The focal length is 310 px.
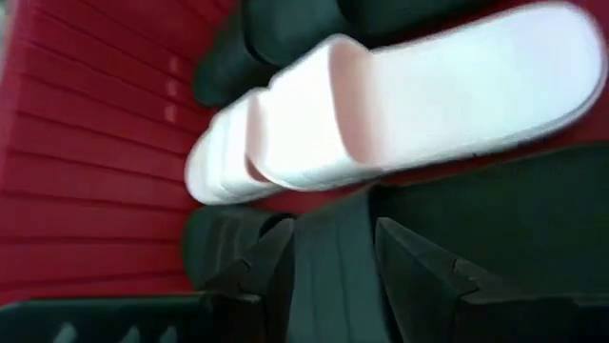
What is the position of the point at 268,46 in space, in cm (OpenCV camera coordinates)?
(-3.4, -11.6, 27.8)

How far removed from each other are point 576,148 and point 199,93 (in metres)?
0.349

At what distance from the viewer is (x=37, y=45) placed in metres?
0.257

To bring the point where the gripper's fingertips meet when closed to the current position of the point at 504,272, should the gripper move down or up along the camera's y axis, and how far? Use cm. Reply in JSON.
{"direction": "down", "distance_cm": 3.1}

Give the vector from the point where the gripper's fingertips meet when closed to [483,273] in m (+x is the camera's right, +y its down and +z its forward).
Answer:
(0.027, 0.002, -0.045)

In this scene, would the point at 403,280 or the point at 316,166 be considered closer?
the point at 403,280

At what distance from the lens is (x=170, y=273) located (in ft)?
1.025

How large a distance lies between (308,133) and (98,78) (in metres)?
0.226

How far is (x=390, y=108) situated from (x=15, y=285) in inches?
11.40

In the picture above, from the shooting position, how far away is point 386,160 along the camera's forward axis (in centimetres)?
19.5

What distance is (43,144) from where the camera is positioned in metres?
0.247

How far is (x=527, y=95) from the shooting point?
6.22 inches

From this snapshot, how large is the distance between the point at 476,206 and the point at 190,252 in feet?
0.871

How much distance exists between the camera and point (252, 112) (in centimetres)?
26.8

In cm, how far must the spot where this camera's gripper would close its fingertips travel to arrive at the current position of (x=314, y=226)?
8.6

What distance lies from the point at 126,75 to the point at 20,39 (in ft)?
0.268

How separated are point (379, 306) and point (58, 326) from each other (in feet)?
0.470

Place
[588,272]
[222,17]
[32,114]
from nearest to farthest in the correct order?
[588,272] → [32,114] → [222,17]

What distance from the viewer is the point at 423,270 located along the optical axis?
0.070 m

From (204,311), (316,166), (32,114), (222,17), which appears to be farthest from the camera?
(222,17)

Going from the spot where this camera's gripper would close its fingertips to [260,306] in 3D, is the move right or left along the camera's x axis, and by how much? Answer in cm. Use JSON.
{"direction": "left", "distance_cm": 1.9}

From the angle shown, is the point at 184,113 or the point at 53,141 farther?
the point at 184,113

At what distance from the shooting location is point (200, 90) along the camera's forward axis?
1.193ft

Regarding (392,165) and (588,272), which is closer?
(588,272)

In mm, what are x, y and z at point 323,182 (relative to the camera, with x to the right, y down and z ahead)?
(12, 6, 221)

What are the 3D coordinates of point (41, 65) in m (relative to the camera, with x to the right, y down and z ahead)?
(-0.223, -0.092, 0.256)

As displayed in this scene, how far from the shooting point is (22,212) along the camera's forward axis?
9.00 inches
